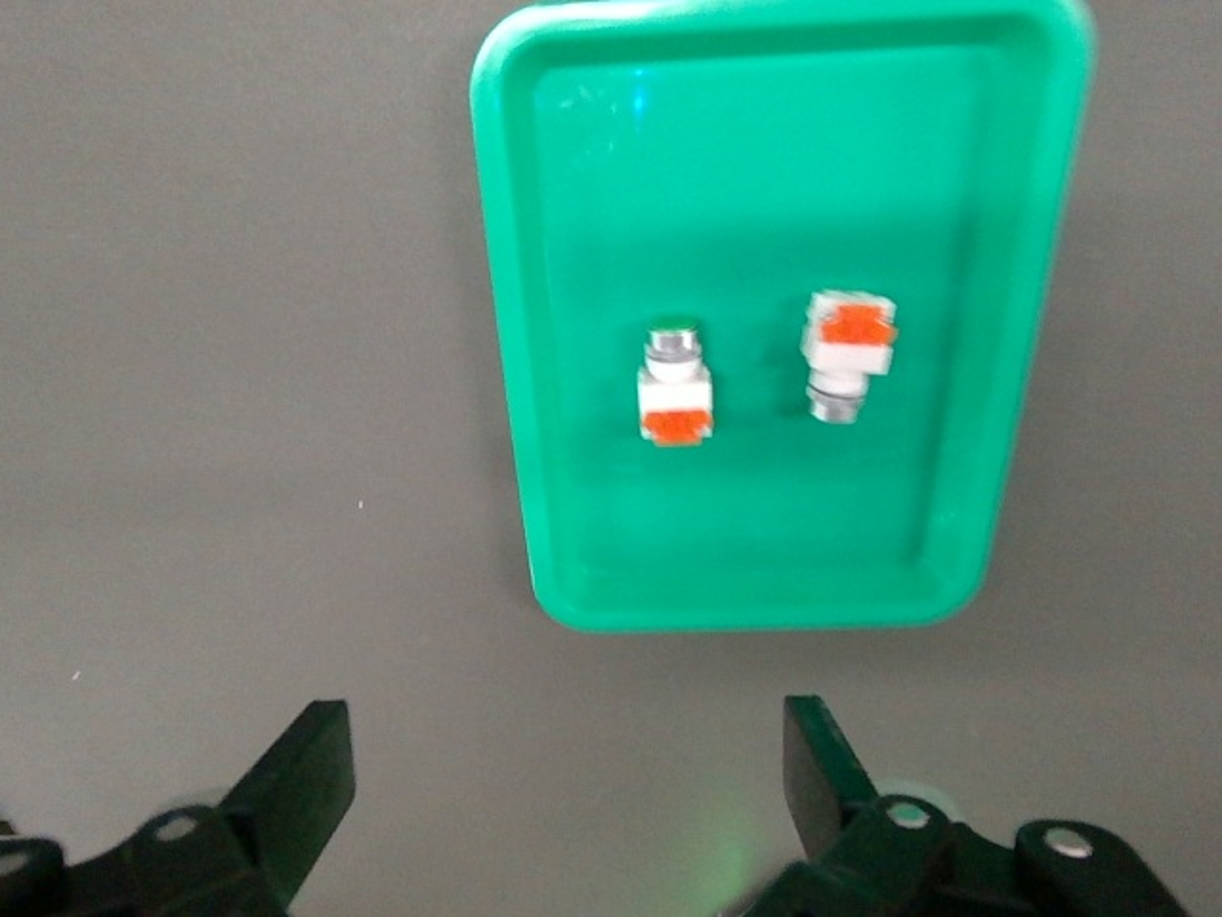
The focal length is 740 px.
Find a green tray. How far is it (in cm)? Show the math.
Position in the image: (715, 161)
Opposite edges: (497, 315), (1039, 315)
Size in the image = 1039 − 497 = 542 px
Real size ≈ 26.4 cm
Distance = focal length × real size ÷ size in the image = 740 × 26.4 ÷ 542 = 36.0 cm
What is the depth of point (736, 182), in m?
0.360
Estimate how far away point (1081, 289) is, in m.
0.378
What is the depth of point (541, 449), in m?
0.402
